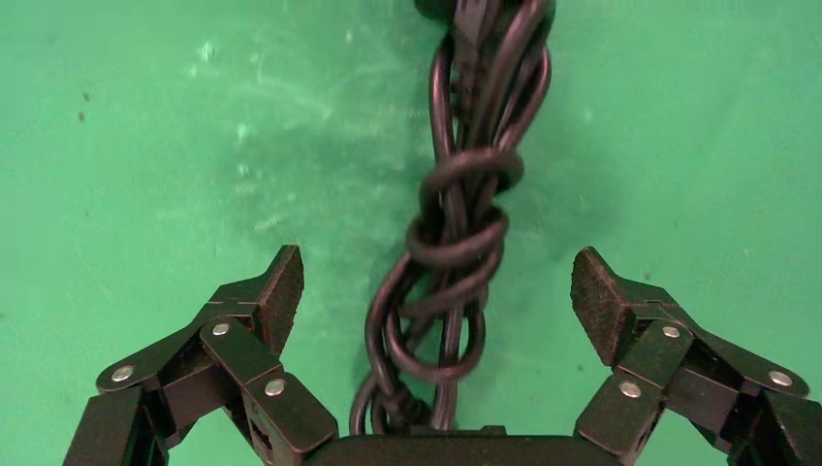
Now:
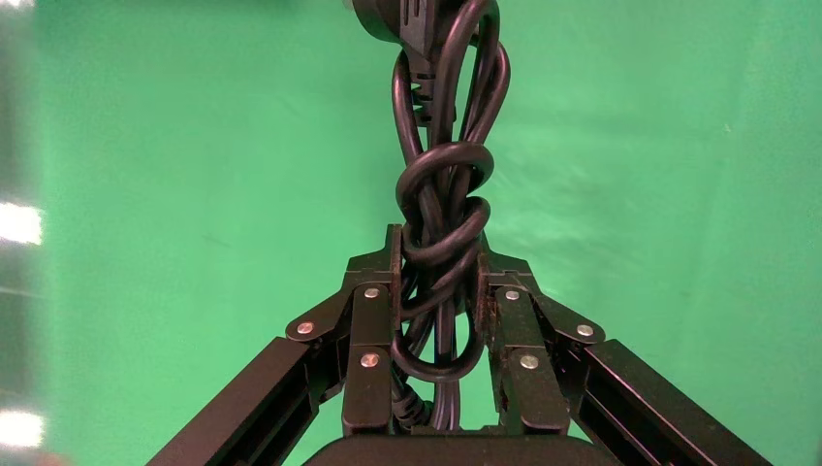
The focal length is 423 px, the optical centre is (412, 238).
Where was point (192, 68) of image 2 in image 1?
out of view
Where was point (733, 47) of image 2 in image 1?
out of view
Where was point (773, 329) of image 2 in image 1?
[764, 333]
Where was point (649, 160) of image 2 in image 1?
[636, 36]
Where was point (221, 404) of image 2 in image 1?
on the gripper
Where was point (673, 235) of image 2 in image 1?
[651, 175]
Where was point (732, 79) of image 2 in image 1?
out of view
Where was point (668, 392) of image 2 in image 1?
on the gripper
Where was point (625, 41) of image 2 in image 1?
out of view
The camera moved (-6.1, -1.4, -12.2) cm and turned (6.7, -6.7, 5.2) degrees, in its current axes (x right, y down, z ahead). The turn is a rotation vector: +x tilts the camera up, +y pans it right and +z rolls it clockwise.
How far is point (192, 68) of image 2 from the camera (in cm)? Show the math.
In image 1: out of view, so can't triangulate
Depth by eye ≈ 28.0 cm
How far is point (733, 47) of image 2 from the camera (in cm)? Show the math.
In image 1: out of view, so can't triangulate
Depth by eye ≈ 26.0 cm
